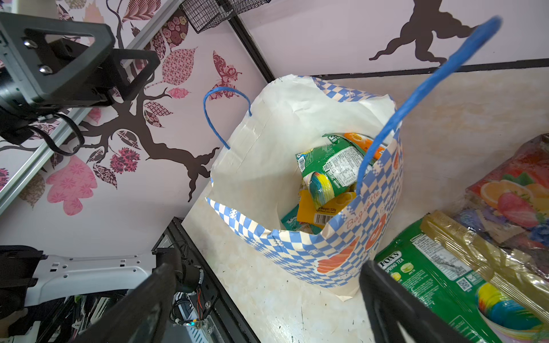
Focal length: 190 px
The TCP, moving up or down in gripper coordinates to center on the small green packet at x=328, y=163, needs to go 8 centimeters down.
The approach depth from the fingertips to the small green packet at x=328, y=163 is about 27 centimeters.
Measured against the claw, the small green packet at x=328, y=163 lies right.
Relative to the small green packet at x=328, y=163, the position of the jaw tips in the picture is lower.
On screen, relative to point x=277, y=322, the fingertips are higher.
